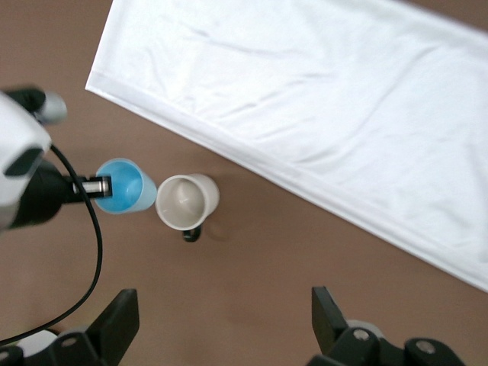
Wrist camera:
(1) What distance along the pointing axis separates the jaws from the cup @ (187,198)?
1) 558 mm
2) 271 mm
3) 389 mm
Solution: 3
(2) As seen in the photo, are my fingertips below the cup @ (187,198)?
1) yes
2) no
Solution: 1
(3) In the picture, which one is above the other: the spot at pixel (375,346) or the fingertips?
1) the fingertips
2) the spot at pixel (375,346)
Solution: 1
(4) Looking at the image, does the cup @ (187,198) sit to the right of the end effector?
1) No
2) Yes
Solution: 1
